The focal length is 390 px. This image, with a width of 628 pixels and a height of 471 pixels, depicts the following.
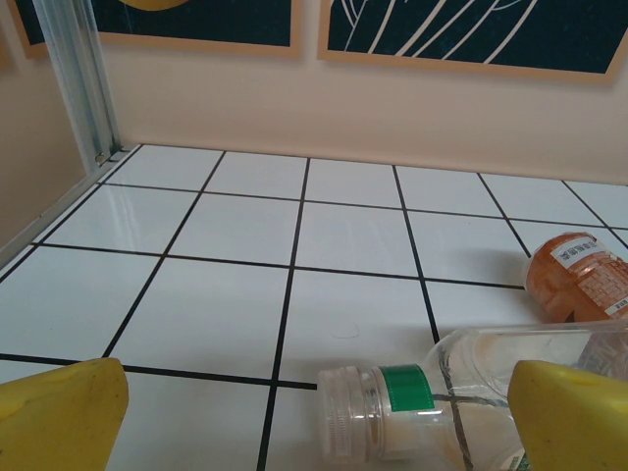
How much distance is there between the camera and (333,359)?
232mm

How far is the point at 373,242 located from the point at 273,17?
271 millimetres

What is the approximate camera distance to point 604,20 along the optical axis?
396 mm

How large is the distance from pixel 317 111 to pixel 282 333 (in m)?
0.307

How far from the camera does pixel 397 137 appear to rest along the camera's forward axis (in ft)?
1.572

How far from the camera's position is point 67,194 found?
37.4cm

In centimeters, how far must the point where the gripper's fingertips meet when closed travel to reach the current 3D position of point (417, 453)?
9.4

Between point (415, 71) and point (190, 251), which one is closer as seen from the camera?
point (190, 251)

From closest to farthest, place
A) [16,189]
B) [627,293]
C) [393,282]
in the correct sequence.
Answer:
[627,293], [393,282], [16,189]

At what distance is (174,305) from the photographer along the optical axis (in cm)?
25.9

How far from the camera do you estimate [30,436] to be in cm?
6.5

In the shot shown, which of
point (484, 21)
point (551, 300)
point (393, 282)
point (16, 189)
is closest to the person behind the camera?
point (551, 300)

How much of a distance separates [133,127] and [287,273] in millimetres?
334

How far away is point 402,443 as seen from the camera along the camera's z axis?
157 millimetres

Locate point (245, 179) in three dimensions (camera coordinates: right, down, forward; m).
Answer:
(-0.070, -0.062, 0.408)

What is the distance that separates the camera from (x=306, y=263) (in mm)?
303

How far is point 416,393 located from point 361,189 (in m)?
0.266

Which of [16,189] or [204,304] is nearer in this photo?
[204,304]

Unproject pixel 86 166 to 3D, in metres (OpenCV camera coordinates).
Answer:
(-0.268, -0.085, 0.457)

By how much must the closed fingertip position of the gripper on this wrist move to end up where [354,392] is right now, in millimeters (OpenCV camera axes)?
(17, 33, 74)

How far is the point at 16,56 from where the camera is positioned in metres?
0.365

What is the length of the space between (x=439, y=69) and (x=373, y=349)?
338 millimetres

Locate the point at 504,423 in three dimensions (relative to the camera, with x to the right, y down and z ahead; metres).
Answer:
(0.077, 0.074, 0.153)

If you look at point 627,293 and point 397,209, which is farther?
point 397,209

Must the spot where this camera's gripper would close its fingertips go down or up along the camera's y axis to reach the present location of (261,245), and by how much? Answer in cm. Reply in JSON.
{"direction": "up", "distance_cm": 2.8}

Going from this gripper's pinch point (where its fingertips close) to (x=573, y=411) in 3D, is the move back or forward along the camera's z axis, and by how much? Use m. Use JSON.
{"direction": "back", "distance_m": 0.021}

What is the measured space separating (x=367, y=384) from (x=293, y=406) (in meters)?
0.055
